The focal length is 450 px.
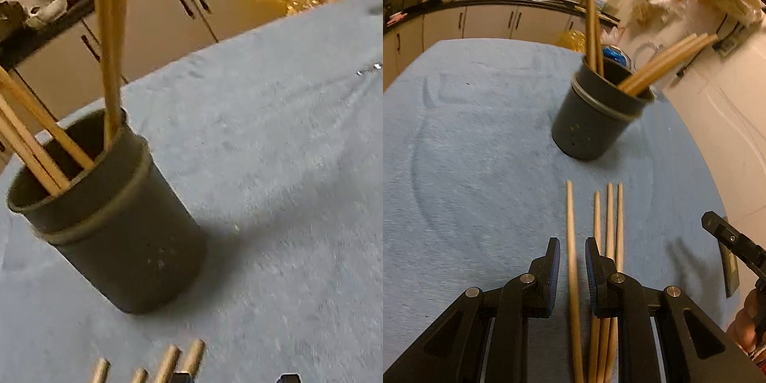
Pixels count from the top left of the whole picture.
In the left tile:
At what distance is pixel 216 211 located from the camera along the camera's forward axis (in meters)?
0.297

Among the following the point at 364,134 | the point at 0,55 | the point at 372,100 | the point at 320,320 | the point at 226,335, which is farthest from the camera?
the point at 0,55

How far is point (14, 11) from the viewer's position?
1673 millimetres

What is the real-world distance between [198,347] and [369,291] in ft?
0.301

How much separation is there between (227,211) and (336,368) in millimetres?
138

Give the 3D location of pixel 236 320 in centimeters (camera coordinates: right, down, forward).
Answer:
(2.3, 6.6, 22.2)

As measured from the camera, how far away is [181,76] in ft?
1.710

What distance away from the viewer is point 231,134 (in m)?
0.361

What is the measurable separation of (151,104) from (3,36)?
1325mm

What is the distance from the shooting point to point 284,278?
8.92 inches

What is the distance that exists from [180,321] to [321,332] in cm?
8.4

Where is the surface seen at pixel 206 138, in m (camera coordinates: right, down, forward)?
(0.012, -0.045, 0.378)

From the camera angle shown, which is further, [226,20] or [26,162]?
[226,20]

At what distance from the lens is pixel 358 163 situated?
26.2cm

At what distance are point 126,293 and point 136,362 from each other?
4.1 centimetres

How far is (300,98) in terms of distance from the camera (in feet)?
1.150

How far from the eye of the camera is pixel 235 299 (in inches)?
9.18

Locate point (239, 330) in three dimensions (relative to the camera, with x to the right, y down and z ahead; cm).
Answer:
(2.4, 7.0, 21.6)

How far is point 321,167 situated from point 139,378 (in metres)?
0.170

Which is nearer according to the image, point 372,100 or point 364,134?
point 364,134

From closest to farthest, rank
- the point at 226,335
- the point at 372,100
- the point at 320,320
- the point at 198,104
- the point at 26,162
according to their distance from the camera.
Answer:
the point at 320,320, the point at 226,335, the point at 26,162, the point at 372,100, the point at 198,104

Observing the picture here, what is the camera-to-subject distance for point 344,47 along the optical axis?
0.386 meters
